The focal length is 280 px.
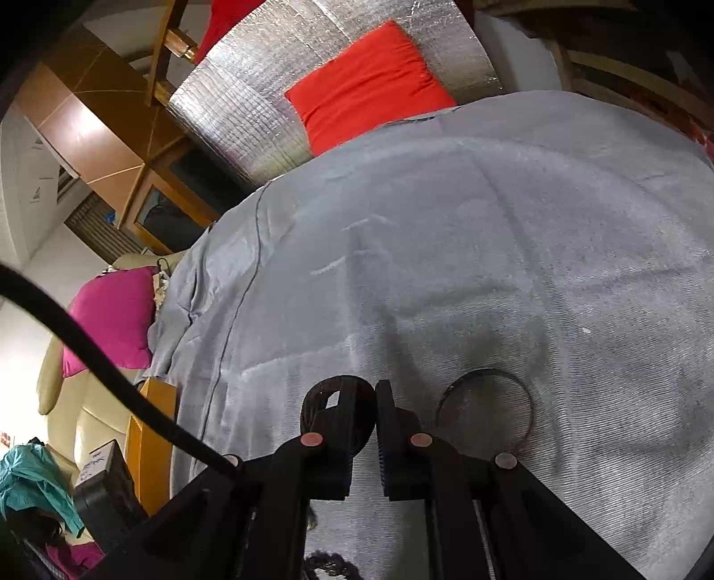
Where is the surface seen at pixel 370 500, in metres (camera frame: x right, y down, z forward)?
(0.006, 0.122, 0.149)

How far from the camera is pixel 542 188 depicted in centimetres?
19.6

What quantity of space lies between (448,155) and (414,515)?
387 millimetres

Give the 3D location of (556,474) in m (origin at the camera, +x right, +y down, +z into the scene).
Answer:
(0.103, 0.084, 0.098)

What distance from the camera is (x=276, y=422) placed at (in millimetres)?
239

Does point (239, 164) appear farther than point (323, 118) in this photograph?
Yes

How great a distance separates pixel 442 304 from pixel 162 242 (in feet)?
4.033

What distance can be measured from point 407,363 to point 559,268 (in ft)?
0.438

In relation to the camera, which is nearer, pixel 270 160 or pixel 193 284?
pixel 193 284

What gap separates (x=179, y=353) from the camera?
564mm

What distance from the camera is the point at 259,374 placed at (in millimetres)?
301

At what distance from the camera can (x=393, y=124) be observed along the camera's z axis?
1.626 ft

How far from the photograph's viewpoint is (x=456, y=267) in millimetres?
212

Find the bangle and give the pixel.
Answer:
(487, 406)

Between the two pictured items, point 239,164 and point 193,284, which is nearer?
point 193,284

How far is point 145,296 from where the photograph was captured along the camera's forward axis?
67.5 centimetres

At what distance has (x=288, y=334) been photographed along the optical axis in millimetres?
303

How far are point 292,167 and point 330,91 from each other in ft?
1.219
